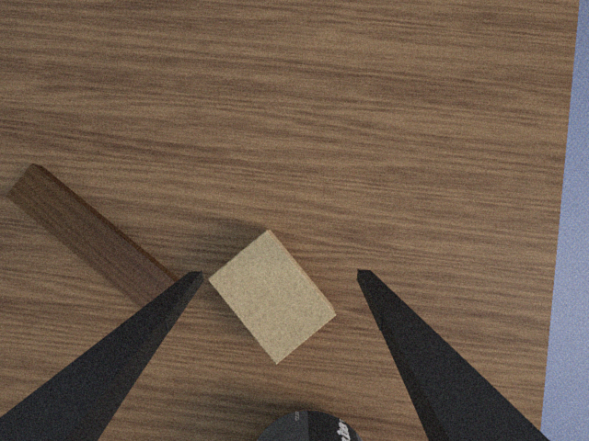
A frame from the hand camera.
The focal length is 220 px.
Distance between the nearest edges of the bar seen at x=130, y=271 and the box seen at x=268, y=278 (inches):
0.9
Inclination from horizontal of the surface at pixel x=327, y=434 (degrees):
90
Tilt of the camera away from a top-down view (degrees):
2
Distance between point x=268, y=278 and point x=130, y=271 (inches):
4.0
